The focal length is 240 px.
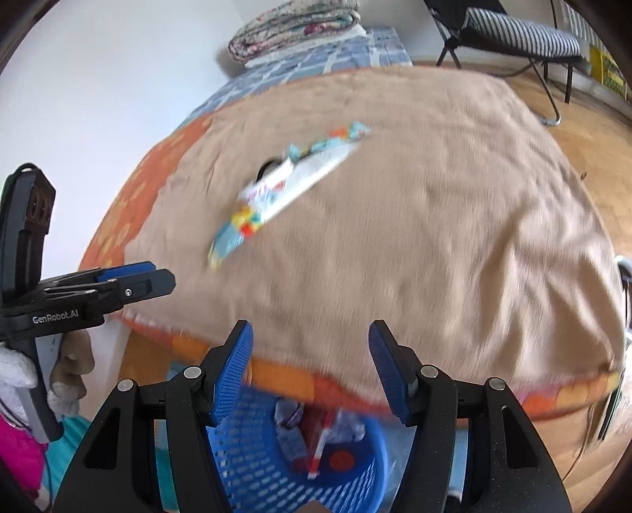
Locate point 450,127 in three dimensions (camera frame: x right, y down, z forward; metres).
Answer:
(0.168, -0.162, 0.224)

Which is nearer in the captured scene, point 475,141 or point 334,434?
point 475,141

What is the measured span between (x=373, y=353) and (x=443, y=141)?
242 mm

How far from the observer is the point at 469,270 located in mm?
150

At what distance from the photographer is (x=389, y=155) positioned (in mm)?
230

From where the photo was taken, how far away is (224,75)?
105.7 centimetres

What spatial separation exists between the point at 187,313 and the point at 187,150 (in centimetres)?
46.9

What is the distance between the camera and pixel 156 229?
31.9cm

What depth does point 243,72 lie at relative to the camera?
107.9 cm

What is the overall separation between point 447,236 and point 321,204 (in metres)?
0.116

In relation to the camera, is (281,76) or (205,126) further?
(281,76)

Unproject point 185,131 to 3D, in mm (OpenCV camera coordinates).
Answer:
(-411, -427, 635)

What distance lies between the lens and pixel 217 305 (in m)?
0.214

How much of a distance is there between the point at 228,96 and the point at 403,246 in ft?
3.171

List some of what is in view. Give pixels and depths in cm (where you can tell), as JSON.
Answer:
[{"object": "blue slotted basket", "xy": [252, 465], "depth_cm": 28.0}, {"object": "colourful wrapper", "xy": [236, 233], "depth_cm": 21.9}, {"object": "folded quilt", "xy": [292, 23]}, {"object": "white wrapper", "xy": [311, 177], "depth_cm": 23.2}]

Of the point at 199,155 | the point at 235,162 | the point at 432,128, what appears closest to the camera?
the point at 432,128

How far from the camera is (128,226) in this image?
16.84 inches

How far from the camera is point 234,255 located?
23.0 cm
